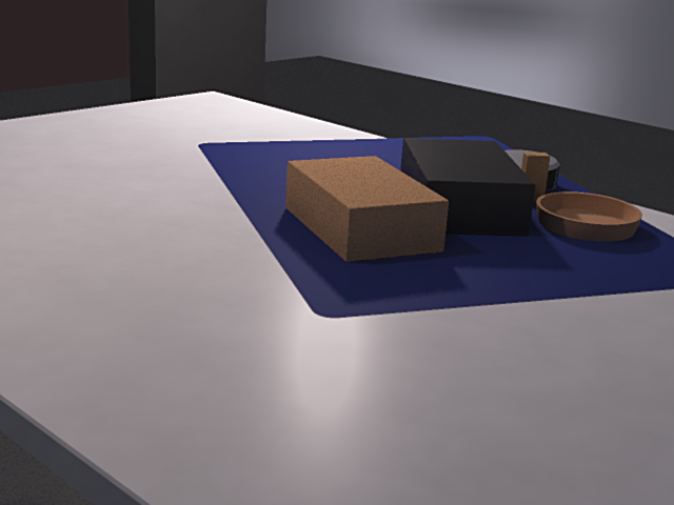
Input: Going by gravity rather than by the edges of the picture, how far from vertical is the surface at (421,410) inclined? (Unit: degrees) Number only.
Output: 90
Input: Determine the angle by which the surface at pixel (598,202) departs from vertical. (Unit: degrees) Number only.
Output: 12
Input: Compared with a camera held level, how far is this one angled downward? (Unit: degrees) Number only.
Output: 21
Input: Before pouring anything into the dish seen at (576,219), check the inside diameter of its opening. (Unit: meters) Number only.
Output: 0.11
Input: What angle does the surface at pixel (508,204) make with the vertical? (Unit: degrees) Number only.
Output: 0
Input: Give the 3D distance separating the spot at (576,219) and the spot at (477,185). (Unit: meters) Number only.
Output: 0.15
